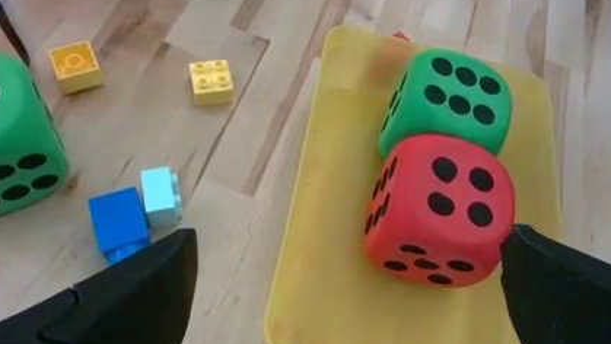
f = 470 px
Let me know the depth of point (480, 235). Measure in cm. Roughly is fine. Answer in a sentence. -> The estimated depth of point (480, 235) from the camera is 29 centimeters.
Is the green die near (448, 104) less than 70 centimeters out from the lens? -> yes
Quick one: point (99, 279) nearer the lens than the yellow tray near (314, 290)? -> yes
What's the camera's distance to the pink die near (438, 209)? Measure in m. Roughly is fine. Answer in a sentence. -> The depth of the pink die near (438, 209) is 0.29 meters.
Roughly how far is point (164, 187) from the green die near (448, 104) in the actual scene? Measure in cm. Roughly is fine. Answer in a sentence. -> The actual distance between point (164, 187) and the green die near (448, 104) is close to 21 centimeters.
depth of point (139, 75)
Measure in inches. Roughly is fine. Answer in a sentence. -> Seen from the camera, point (139, 75) lies at a depth of 16 inches.
